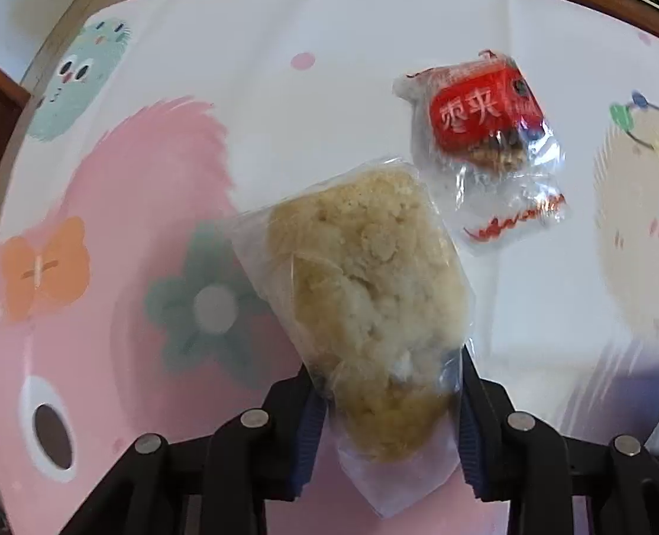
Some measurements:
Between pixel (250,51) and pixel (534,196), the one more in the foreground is pixel (534,196).
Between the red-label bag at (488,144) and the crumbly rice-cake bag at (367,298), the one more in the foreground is the crumbly rice-cake bag.
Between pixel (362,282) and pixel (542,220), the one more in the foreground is pixel (362,282).
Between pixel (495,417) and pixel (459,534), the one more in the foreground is pixel (495,417).
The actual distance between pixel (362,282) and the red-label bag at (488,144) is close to 3.1 inches.
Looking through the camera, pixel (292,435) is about 2.9 inches away.
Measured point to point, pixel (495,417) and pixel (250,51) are 8.0 inches apart.
